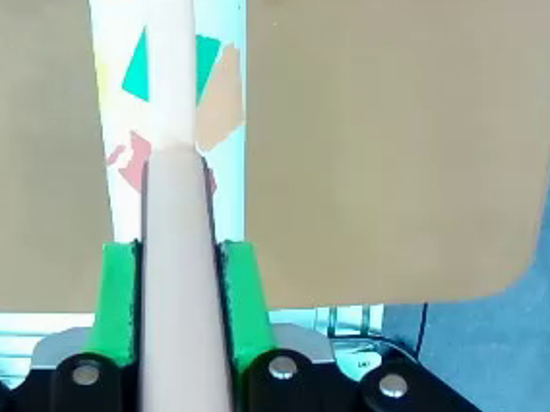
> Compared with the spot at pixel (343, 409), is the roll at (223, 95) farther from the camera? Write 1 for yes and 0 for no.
1
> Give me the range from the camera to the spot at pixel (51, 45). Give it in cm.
Approximately 35.8 cm.
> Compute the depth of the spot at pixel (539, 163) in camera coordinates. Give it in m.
Approximately 0.423 m.
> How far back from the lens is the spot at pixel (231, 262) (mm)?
Approximately 145 mm.
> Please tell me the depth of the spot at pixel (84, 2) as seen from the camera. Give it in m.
Approximately 0.346 m.
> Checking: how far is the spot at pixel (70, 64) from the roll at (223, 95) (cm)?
Approximately 19.6 cm.
